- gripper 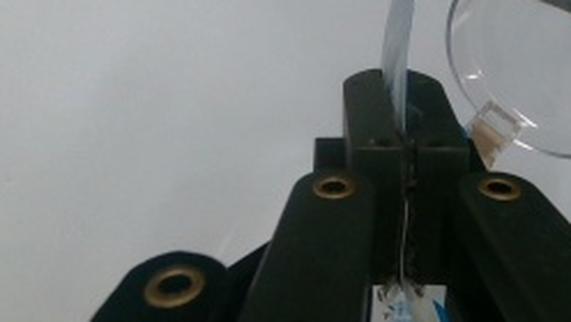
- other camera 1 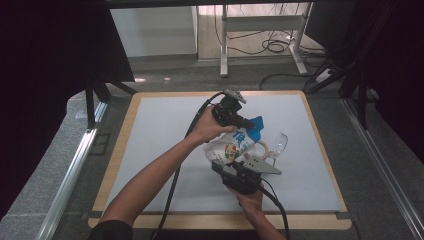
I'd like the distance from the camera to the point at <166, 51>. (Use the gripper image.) 31.5cm.
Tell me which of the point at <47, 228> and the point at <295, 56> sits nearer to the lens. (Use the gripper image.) The point at <47, 228>.
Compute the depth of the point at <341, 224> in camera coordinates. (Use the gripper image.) 7.0cm.
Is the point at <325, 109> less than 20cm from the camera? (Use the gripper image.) No.
